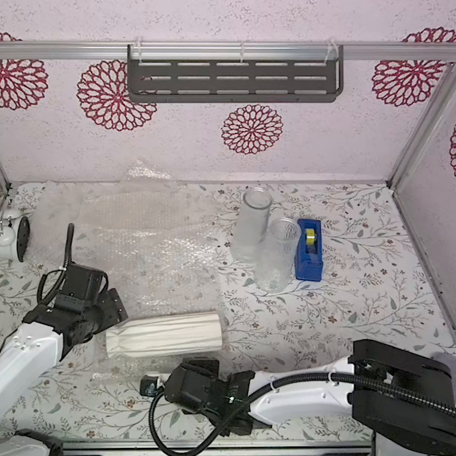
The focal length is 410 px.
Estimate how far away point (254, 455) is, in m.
0.788
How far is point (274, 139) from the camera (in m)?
1.176
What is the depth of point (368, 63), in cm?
99.6
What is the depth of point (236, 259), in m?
1.060
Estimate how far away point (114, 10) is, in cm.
89.1
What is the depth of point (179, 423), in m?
0.819
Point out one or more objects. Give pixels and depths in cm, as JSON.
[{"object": "blue tape dispenser", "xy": [308, 263], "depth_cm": 98.1}]
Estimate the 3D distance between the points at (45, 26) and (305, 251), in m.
0.795
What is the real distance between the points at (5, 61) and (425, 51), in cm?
97.8
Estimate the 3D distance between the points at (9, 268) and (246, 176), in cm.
72.3
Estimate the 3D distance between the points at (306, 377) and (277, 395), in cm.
5.2
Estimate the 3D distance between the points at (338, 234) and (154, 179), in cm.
54.0
